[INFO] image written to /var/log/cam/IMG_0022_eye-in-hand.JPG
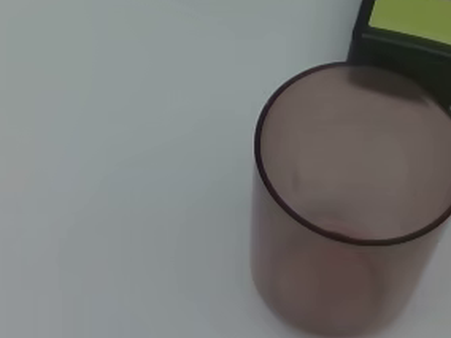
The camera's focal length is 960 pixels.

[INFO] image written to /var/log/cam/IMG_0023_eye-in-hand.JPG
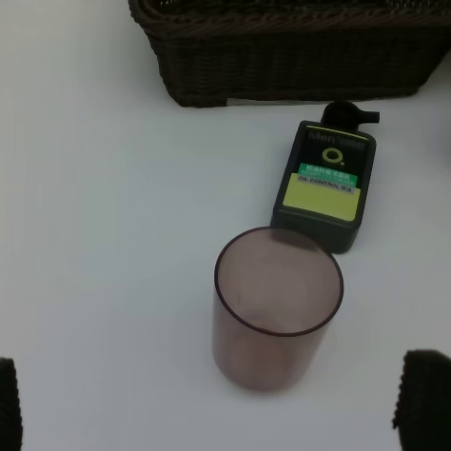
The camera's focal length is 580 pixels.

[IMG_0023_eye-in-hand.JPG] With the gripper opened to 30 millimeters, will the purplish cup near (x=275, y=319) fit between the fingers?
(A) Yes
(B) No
(B) No

